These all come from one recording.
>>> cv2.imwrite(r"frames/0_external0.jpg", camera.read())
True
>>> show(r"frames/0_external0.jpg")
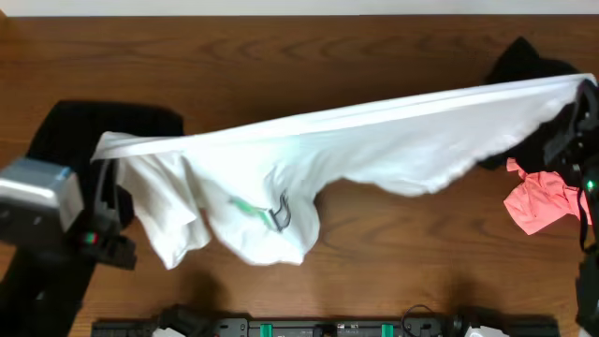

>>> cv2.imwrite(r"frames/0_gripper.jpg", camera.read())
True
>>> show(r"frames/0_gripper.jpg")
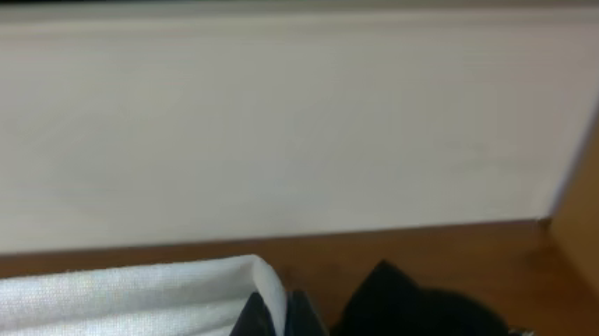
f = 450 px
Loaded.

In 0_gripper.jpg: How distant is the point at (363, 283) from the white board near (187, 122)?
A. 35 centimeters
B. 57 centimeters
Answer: A
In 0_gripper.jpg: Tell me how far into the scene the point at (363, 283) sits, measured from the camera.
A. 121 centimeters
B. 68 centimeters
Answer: B
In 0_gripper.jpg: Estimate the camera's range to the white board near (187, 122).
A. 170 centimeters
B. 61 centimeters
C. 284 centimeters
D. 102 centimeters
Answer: B
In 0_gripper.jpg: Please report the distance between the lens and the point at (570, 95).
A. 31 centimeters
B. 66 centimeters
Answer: B
